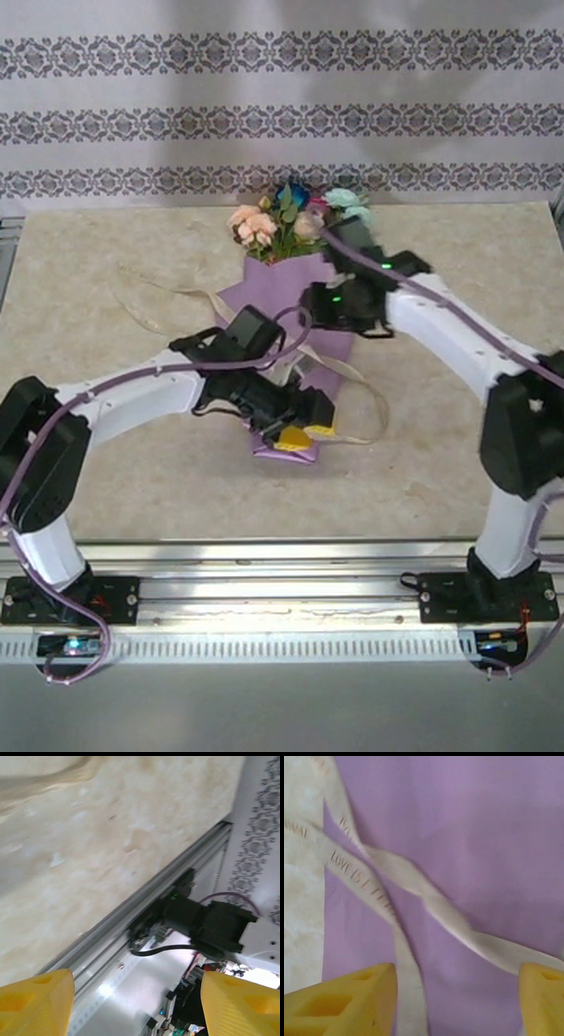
**how far forward along the tool axis is the lilac paper at (497, 810) relative to the finger tips**
About 12.6 cm

**In which direction and by how much should the end effector translate sideways to align with the lilac paper at (497, 810)?**
3.0 cm to the right

**Is the lilac paper at (497, 810) higher or lower than the gripper's aim point in the wrist camera, and by what distance?**
3.0 cm up

